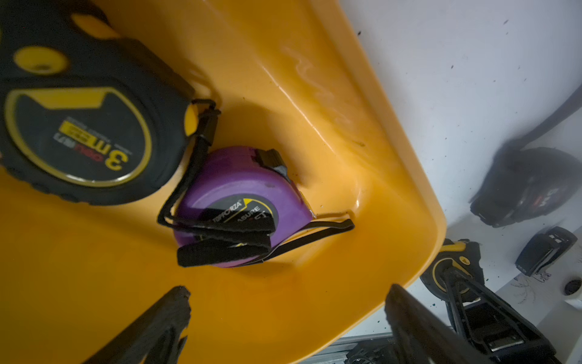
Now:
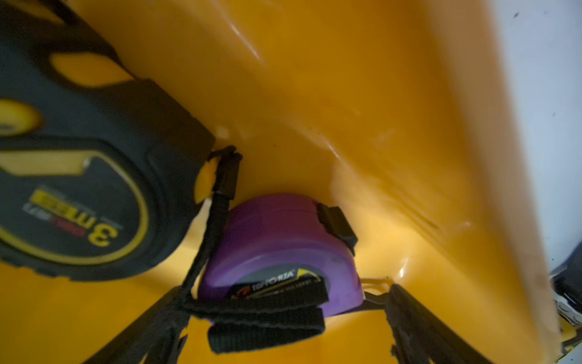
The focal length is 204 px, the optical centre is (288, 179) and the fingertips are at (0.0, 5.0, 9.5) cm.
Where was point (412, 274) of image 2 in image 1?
[364, 205]
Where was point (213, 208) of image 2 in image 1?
[196, 148]
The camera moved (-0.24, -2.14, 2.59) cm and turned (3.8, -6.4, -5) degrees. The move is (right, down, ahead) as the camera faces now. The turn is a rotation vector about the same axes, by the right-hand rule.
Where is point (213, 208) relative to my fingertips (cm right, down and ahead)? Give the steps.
Match in image 1: (196, 148)
Lens distortion: small, but non-square pixels can throw off triangulation
Estimated depth: about 7.8 cm
Right of the camera = (x - centre x) * depth / focal length = (213 - 288) * 7.8 / 204 = -2.9 cm
Down from the camera = (y - centre y) * depth / focal length = (208 - 179) * 7.8 / 204 = 1.1 cm
From the fingertips = (right, down, depth) - fingertips = (-2.9, 1.1, 7.8) - (0.0, 5.0, 9.5) = (-2.9, -3.9, -1.7) cm
Would the fingertips close on that exact spot? no
